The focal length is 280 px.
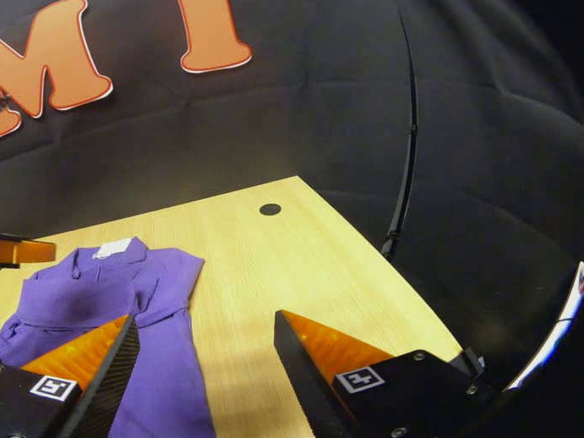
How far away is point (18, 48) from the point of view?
215 millimetres

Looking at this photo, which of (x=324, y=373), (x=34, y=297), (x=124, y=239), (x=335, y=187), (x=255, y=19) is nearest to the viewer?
(x=324, y=373)

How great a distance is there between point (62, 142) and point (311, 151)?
0.663m

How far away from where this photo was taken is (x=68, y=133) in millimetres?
418

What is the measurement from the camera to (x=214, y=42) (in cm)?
43.6

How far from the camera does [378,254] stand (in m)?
0.508

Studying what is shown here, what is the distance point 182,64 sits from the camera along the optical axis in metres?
0.441

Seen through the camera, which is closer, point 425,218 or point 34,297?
point 34,297

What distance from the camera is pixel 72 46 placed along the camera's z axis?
0.290 metres

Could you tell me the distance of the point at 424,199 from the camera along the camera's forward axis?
2.719ft

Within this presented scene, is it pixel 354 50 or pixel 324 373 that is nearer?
pixel 324 373

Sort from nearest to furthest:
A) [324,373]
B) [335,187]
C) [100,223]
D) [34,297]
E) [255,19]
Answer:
[324,373] → [34,297] → [255,19] → [100,223] → [335,187]

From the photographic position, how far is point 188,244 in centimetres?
56.4

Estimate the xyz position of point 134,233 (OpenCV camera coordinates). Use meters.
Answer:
(-0.391, 0.047, 0.601)

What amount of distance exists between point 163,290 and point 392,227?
83.6cm

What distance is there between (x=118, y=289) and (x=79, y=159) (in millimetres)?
376

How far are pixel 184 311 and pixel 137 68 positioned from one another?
533 millimetres

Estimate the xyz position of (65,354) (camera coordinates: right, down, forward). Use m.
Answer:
(-0.089, 0.072, 0.073)

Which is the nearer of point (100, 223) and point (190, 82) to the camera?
point (190, 82)

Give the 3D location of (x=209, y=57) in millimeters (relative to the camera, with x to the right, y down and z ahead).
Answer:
(-142, -383, 455)

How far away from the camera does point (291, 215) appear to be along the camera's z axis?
0.653 m

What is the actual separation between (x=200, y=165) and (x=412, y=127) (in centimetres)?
64.4

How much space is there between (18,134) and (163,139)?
1.197ft
